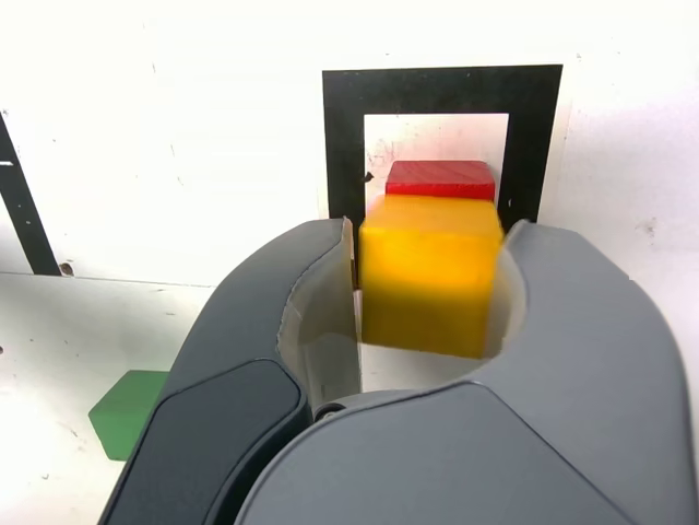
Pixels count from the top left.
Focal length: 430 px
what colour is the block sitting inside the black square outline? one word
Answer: Red
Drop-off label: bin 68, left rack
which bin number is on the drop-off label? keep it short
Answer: Bin 68
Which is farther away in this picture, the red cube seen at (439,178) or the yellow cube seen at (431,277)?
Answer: red cube
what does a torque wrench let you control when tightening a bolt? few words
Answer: The tightening torque
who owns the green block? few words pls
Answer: Can't tell from the photo
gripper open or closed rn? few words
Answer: Partly open, around a block
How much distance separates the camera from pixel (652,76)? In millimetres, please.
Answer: 164
